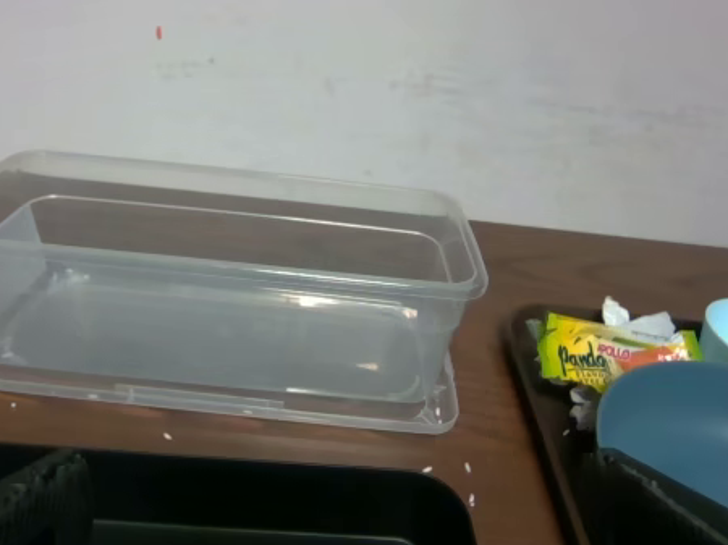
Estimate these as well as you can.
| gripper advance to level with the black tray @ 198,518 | 11.0 centimetres. |
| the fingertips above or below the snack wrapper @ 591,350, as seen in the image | Below. |
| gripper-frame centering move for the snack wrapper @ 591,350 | 17.2 centimetres to the right / 11.5 centimetres down. |
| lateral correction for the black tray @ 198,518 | Left. |
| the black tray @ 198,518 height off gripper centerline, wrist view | 13.9 centimetres down. |
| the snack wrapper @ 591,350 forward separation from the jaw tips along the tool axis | 22.5 centimetres. |
